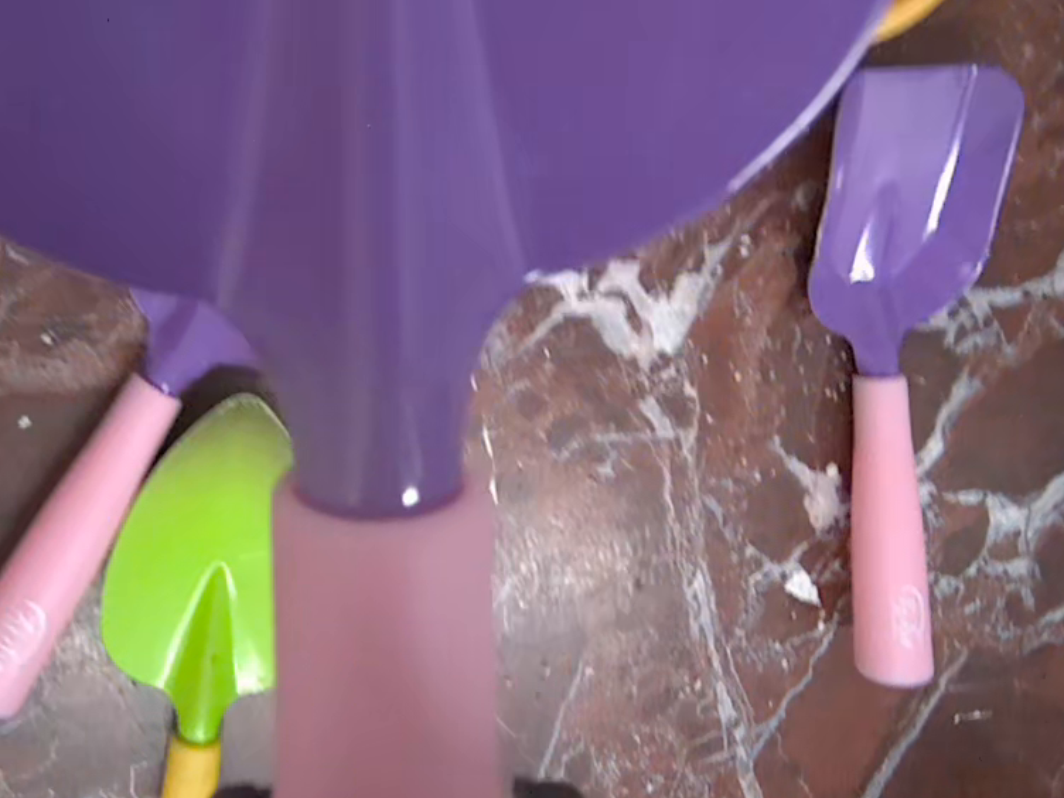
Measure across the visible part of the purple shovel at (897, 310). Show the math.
True size ≈ 17.9 cm
Edge pixels: (850, 603), (937, 66)
Apparent size = sqrt((937 - 850)^2 + (603 - 66)^2) = 544 px
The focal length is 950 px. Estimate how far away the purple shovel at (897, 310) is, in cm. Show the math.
Depth = focal length * true size / apparent size = 950 * 17.9 / 544 = 31.3 cm
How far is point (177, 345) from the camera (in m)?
0.292
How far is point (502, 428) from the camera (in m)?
0.327
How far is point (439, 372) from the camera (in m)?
0.069
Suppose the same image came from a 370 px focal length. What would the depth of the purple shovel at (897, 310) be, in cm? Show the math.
Depth = focal length * true size / apparent size = 370 * 17.9 / 544 = 12.2 cm
